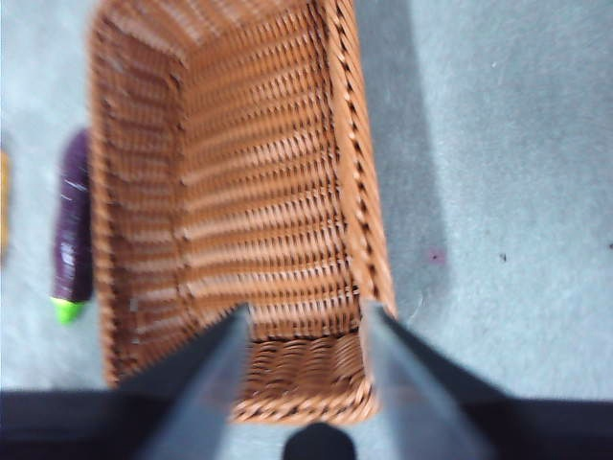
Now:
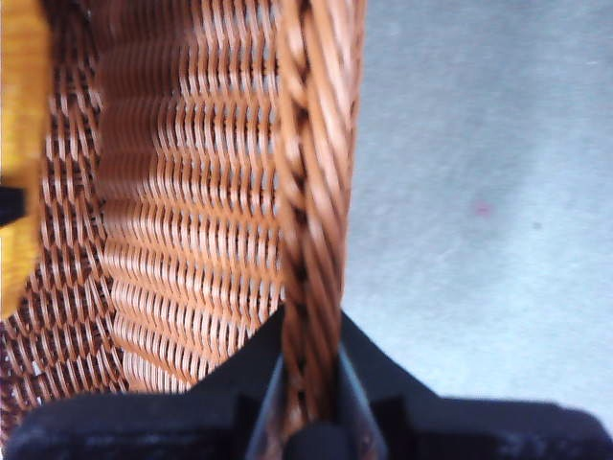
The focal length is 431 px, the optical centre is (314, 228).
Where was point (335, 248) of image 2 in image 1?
moved
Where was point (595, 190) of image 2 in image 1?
[557, 195]
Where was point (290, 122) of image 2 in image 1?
moved
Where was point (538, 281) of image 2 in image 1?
[533, 324]
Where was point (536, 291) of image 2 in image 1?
[536, 338]
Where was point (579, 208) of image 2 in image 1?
[547, 221]
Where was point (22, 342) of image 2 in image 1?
out of view
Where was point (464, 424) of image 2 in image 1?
on the gripper
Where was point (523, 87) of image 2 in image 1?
[430, 115]
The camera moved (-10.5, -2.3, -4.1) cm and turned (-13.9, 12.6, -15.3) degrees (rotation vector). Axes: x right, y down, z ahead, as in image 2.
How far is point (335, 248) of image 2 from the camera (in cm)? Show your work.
Match in image 1: it moved, so can't triangulate
Depth by eye ≈ 9.2 cm
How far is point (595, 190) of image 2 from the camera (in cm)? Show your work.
Match in image 1: (557, 195)
Lens distortion: small
Corrected for the turn = (557, 195) rotated by (13.9, -12.6, 15.3) degrees = (463, 146)
Parallax in x = 463 − 595 = -132 px
Pixels from centre = 463 − 314 = 149 px
Depth = (focal length × move right − pixels from centre × move ahead) / parallax = (431 × (-10.5) − 149 × (-4.1)) / (-132) = (-4525.5 − (-610.9)) / (-132) = -3914.6 / (-132) = 29.7 cm
